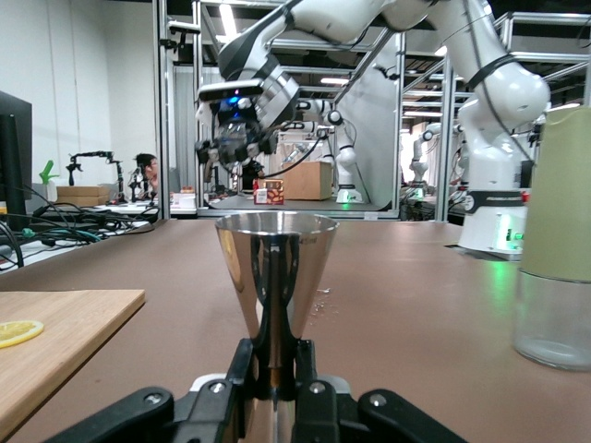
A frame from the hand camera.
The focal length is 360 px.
Q: i need the depth for the surface at (445, 128)
Give it in centimeters. Don't use digits.
A: one hundred fifty centimetres
Q: What is the distance between the camera and the surface at (262, 44)? Give it in centimeters. Don't use digits.
A: seventy-one centimetres
Q: Can you tell how far the surface at (107, 329) is from the camera? Give it in centimeters. Don't use digits.
A: thirty-eight centimetres
Q: Which is the far one, the surface at (355, 197) or the surface at (484, 263)?
A: the surface at (355, 197)
Q: Please compute the straight-line distance between the surface at (484, 263) and the surface at (262, 44). Give it in centimeters. Don't use digits.
A: sixty-five centimetres
Q: how far is it the surface at (413, 229) to the surface at (107, 329)
Give it in centimeters. Don't use digits.
A: one hundred thirteen centimetres
Q: Distance of the surface at (413, 229) from the lens? Give it in centimeters. Don't use digits.
A: one hundred thirty-two centimetres
